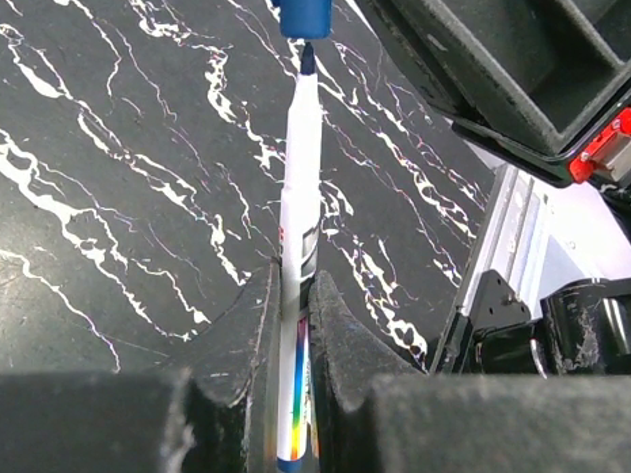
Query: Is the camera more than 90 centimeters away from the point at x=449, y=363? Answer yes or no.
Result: No
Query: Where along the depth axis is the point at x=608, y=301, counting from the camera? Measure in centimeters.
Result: 37.1 centimeters
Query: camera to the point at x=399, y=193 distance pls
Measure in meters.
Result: 0.488 meters
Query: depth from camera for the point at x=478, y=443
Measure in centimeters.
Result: 3.2 centimeters
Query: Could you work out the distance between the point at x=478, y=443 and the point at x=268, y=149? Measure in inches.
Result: 15.0 inches
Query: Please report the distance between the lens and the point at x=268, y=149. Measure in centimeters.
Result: 40.3 centimeters
